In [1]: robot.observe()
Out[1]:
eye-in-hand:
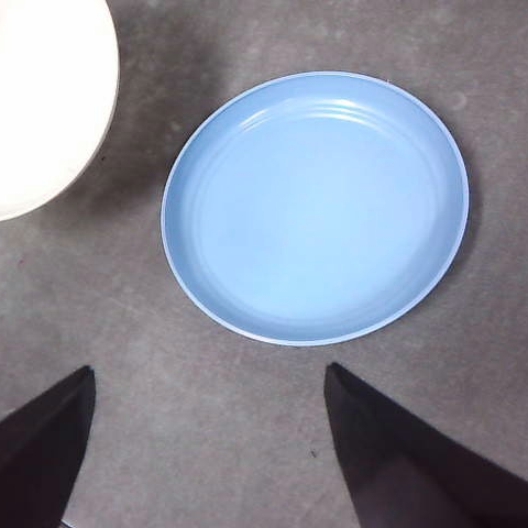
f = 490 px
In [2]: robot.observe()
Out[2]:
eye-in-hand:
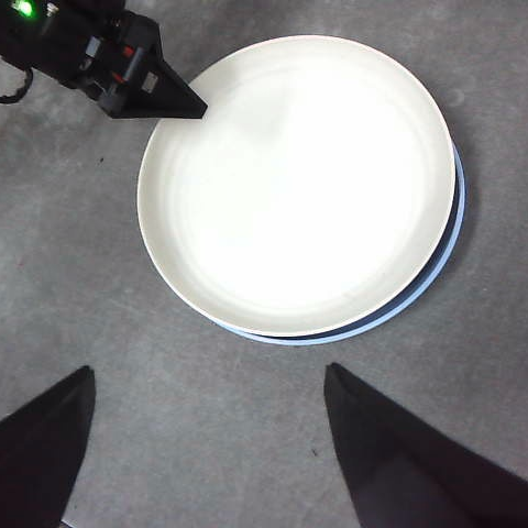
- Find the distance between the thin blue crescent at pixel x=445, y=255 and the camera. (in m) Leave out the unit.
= 0.297
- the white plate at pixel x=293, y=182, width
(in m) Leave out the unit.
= 0.208
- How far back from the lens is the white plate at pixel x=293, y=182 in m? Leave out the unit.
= 0.351
